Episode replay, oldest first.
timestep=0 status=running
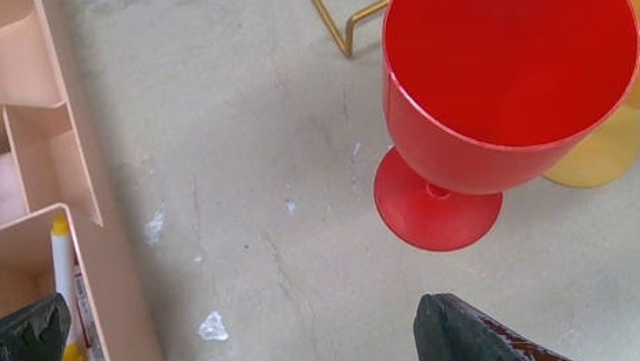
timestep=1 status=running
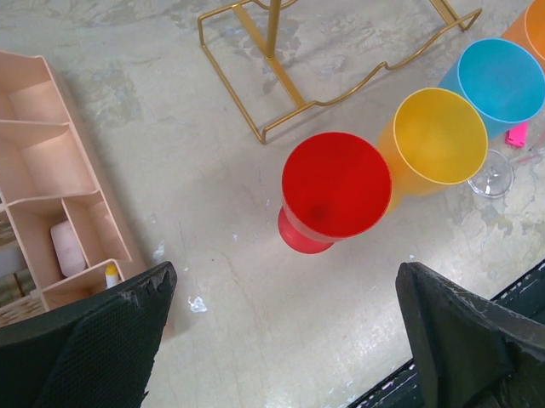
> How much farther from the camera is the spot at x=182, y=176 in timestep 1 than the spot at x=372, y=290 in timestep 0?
9.7 cm
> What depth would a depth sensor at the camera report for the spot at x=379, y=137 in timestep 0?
about 36.9 cm
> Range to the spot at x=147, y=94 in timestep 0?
about 38.3 cm
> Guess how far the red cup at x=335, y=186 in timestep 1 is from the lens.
about 34.4 cm
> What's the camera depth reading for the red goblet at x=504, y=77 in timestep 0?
about 26.9 cm
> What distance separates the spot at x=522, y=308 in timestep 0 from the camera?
about 33.5 cm
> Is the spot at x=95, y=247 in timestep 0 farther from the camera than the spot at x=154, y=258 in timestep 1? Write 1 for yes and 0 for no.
0
